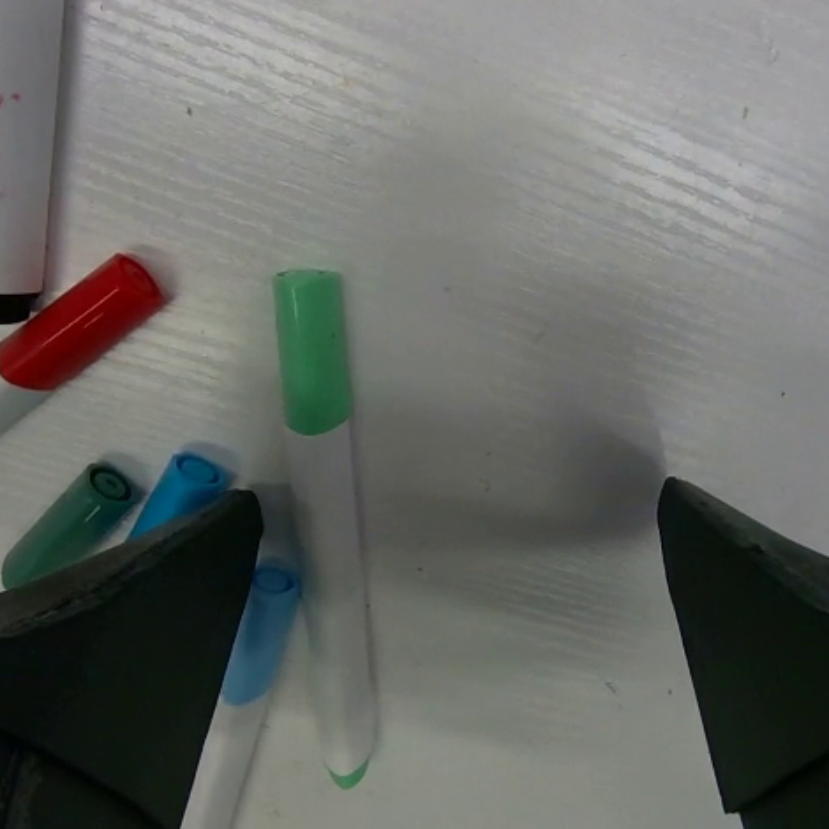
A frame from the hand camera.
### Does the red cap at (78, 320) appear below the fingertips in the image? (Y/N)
N.

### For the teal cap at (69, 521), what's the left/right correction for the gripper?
Something like 8 cm to the left.

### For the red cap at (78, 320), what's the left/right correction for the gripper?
Something like 7 cm to the left.

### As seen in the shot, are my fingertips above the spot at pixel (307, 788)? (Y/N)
Y.

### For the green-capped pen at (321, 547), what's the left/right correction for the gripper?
Something like 3 cm to the left.

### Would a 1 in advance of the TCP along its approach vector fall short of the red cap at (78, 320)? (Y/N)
N.

